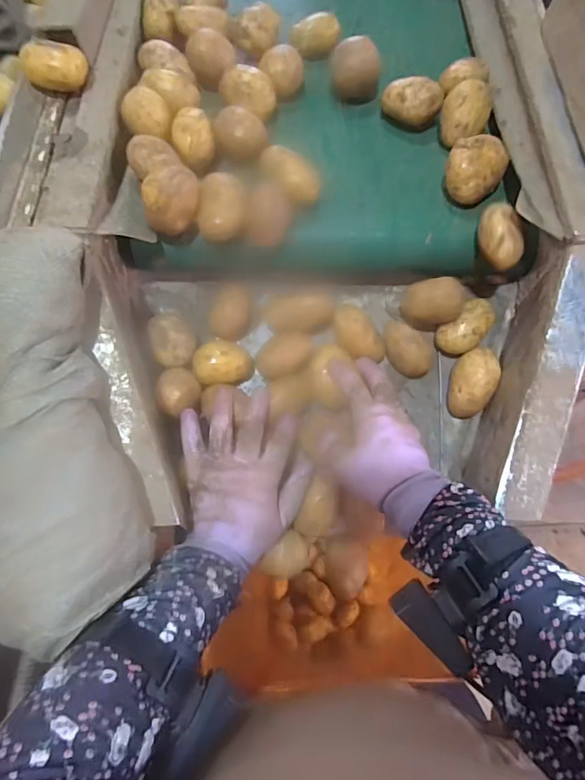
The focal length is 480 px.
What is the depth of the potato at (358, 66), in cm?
52.6
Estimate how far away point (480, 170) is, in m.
0.451
